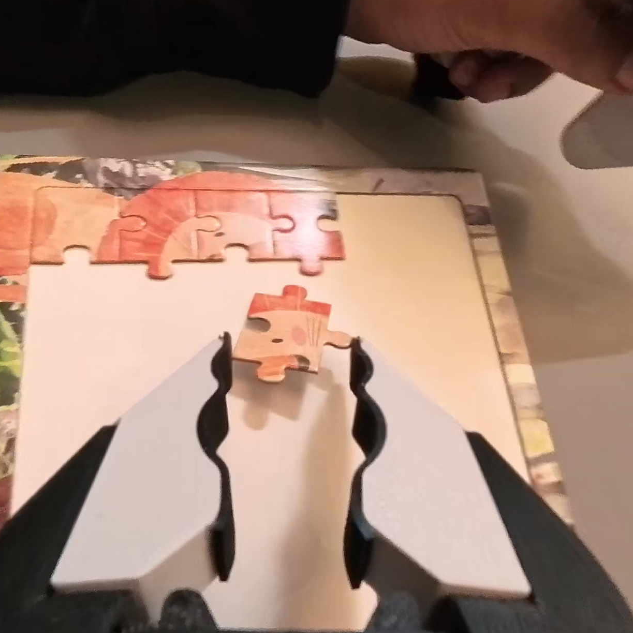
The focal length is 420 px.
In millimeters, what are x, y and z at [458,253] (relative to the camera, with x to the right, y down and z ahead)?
(64, -26, 204)

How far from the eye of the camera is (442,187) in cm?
21.8

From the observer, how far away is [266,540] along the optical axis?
0.438ft

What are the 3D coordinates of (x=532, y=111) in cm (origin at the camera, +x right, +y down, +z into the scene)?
(11.6, -10.7, 25.5)

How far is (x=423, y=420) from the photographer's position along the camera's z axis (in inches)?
3.69

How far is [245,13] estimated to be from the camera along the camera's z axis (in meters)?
0.183

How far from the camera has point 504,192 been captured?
22.6 cm

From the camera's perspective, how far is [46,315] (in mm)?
152

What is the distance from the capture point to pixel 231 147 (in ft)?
0.665

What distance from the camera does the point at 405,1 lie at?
0.175 m

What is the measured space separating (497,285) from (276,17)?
145mm

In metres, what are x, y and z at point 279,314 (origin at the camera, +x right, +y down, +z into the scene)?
(-0.015, 0.001, 0.159)

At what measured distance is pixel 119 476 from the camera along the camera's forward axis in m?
0.074
